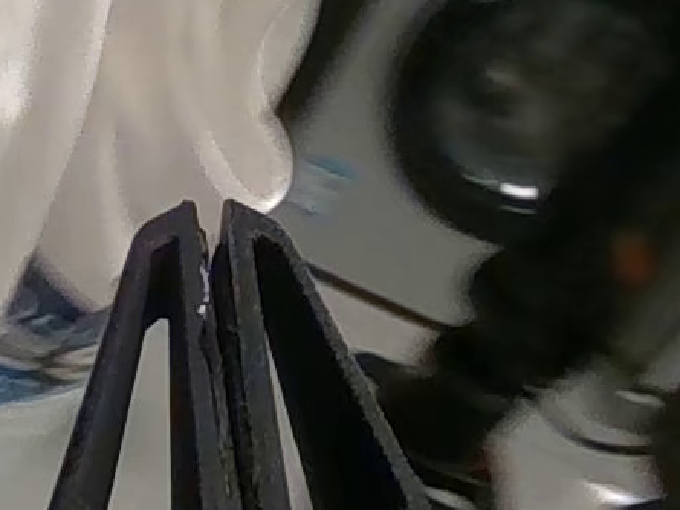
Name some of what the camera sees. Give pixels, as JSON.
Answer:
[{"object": "washing machine", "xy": [563, 67]}]

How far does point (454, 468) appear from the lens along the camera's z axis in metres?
0.718

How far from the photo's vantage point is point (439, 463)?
2.372 ft

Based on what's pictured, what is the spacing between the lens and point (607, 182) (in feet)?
2.093

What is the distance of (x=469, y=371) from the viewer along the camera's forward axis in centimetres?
69.9

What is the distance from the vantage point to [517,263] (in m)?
0.669

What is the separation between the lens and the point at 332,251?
61.42 inches
